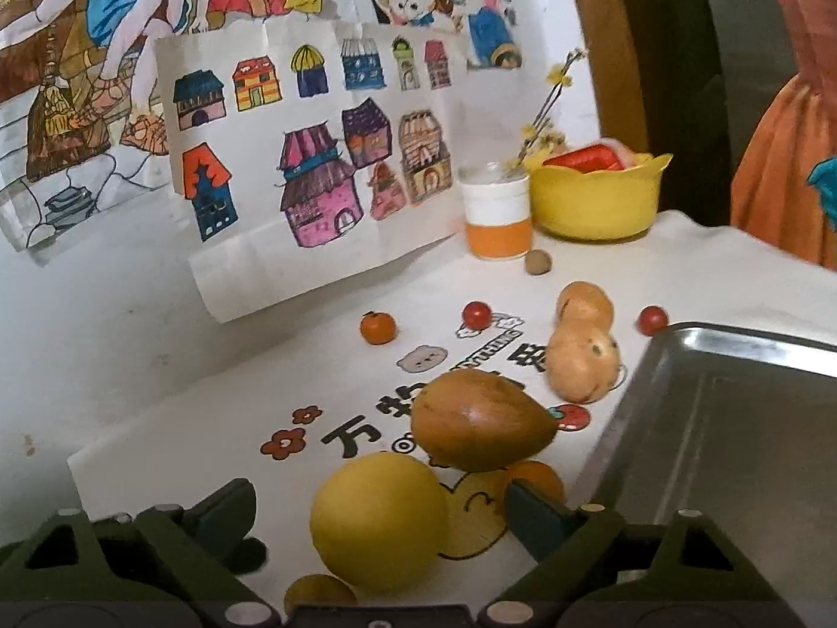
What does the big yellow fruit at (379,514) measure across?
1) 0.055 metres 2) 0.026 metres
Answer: 1
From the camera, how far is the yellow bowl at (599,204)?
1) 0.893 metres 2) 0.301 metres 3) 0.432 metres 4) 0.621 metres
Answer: 3
